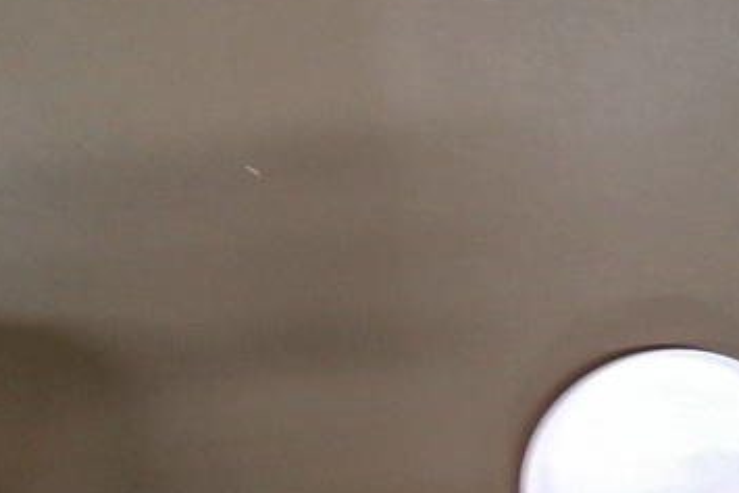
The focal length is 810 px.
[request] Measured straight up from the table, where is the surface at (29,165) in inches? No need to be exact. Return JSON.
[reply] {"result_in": 0}
